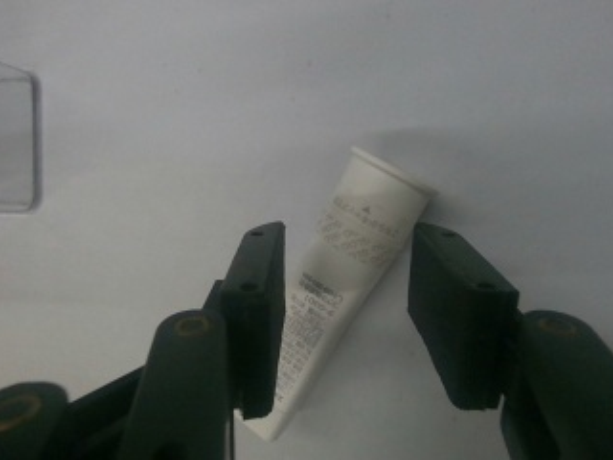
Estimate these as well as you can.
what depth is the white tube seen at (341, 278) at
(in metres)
0.111 metres

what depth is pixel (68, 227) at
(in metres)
0.173 metres

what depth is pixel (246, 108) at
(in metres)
0.143 metres

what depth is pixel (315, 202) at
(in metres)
0.136 metres

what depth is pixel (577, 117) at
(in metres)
0.110 metres

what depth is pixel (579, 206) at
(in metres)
0.111 metres

